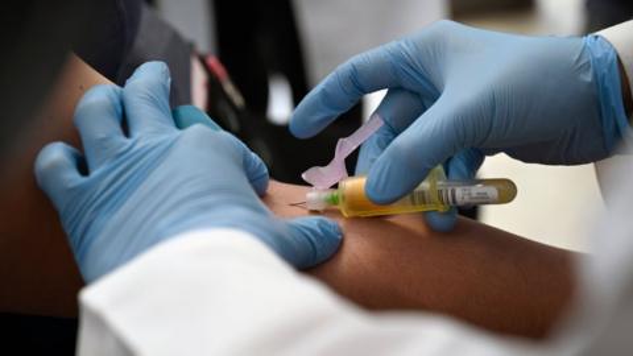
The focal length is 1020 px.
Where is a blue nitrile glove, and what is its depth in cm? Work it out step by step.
Position in the image: (160, 181)
Edge pixels: (44, 149), (339, 234)
Size in the image = √((339 - 44)² + (234 - 149)²) = 307 px
Real size ≈ 14.5 cm
Distance = focal length · real size / size in the image = 1020 · 14.5 / 307 = 48.2 cm
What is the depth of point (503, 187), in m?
0.539
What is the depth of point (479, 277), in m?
0.535
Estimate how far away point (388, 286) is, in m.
0.527
